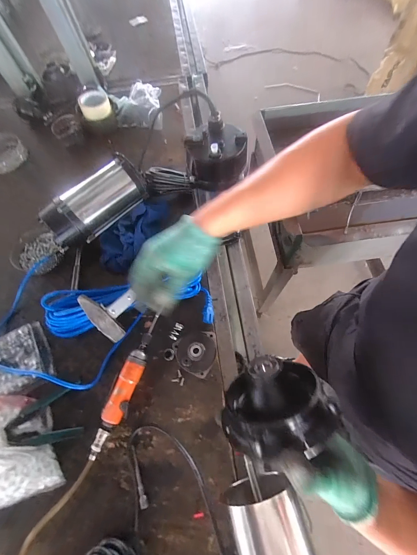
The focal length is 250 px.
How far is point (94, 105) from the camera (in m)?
0.786
